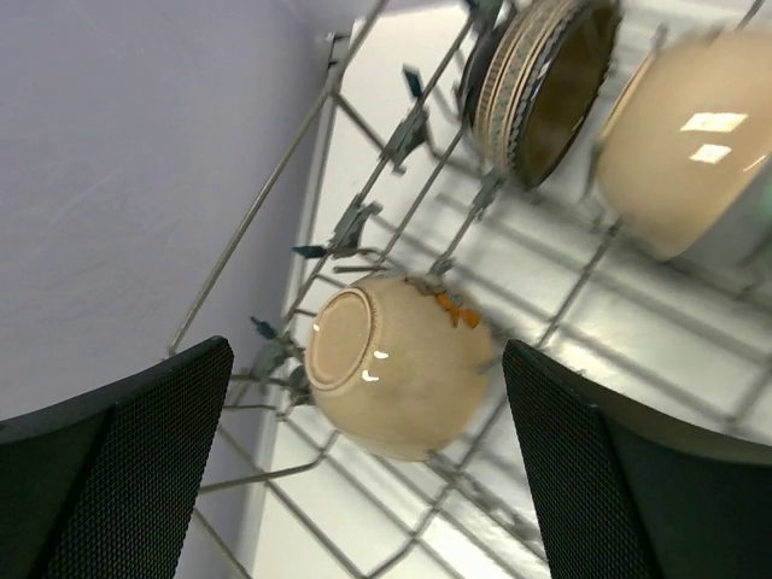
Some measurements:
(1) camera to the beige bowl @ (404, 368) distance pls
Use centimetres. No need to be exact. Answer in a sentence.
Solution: Measured from the camera, the beige bowl @ (404, 368) is 24 cm away.
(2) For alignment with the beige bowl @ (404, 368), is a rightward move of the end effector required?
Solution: yes
